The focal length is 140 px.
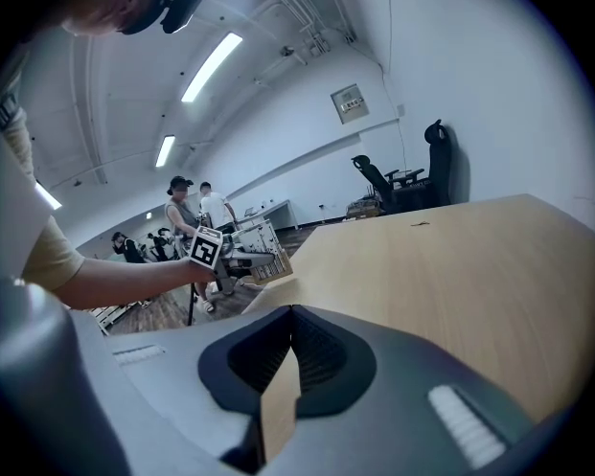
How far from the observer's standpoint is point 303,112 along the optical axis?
1959 mm

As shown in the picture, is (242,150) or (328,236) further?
(242,150)

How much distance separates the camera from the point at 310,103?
1837mm

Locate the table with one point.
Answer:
(449, 273)

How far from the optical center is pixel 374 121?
1.621 m

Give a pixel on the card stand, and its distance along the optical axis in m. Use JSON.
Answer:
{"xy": [271, 266], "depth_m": 0.339}

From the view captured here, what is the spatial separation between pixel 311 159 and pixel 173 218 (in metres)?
2.307

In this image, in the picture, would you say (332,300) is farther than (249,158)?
No

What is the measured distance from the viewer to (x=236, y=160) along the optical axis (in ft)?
9.920

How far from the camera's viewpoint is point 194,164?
371.7 centimetres

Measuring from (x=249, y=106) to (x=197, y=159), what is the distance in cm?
252.5

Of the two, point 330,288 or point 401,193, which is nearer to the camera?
point 330,288

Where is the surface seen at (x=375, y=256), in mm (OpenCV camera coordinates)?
(193, 46, 337)

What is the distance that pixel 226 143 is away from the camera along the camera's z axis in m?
2.877

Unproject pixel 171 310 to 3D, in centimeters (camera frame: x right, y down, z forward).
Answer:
(-207.8, 123.2, 177.9)

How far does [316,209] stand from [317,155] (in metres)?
1.023

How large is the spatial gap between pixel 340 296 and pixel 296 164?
2771 millimetres

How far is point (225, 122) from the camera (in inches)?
99.07

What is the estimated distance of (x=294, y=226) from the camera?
3.304 metres
